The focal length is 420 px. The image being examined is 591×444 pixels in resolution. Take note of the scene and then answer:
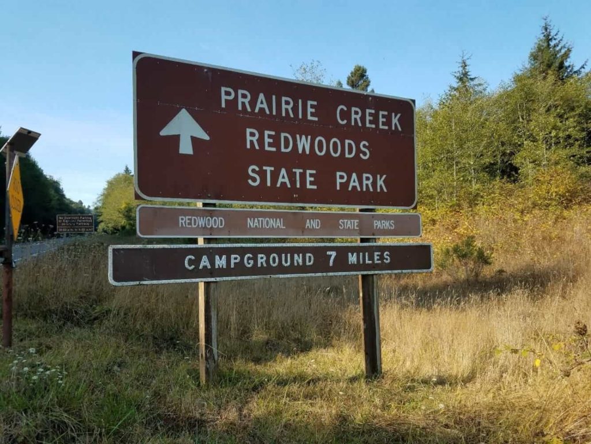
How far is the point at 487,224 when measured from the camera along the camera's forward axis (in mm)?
13516

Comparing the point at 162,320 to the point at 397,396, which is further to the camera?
the point at 162,320

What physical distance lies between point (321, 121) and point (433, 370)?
272 cm

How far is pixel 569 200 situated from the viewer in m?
14.6

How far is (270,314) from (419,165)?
63.3ft

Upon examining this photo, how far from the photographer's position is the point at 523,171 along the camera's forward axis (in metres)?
19.0

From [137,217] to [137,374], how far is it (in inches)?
63.8

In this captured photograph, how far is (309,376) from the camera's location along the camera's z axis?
3975 millimetres

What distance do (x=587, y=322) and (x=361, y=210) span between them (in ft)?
10.4

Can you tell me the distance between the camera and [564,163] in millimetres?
17141

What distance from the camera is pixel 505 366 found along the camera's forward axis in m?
4.02

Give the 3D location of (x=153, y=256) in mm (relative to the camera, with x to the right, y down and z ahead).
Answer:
(-1098, 271, 3217)

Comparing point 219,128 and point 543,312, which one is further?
point 543,312

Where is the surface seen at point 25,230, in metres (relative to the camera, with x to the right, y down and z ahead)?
(-5.08, 0.17, 7.82)

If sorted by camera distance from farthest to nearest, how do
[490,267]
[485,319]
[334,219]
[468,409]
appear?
[490,267], [485,319], [334,219], [468,409]

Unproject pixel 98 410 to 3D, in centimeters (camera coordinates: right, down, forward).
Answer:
(-135, 129, 285)

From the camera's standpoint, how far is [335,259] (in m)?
4.00

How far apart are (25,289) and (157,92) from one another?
4.30 m

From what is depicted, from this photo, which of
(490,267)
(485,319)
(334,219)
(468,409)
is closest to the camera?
(468,409)

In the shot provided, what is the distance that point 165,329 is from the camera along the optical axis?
5.37 m

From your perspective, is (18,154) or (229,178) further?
(18,154)

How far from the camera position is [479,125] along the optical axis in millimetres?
21391

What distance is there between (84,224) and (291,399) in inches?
1419
